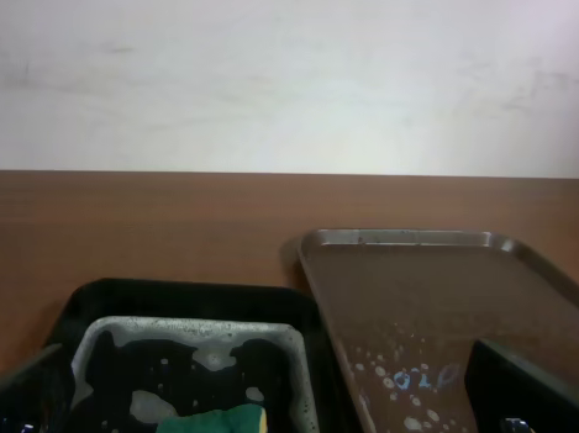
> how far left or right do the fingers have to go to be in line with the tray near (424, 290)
15.9 cm right, approximately.
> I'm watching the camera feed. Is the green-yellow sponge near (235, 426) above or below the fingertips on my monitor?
The green-yellow sponge near (235, 426) appears below the fingertips in the camera image.
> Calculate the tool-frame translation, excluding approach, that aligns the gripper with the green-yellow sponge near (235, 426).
It's 2.2 cm left and 13.7 cm down in the gripper's frame.
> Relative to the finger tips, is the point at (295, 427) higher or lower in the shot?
The point at (295, 427) is lower in the shot.
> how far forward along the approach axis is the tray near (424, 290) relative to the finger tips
Close to 27.6 cm.
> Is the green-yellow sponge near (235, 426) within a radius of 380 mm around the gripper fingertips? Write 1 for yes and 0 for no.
1
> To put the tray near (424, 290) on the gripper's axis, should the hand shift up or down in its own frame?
In the gripper's own frame, the vertical direction toward the tray near (424, 290) is down.
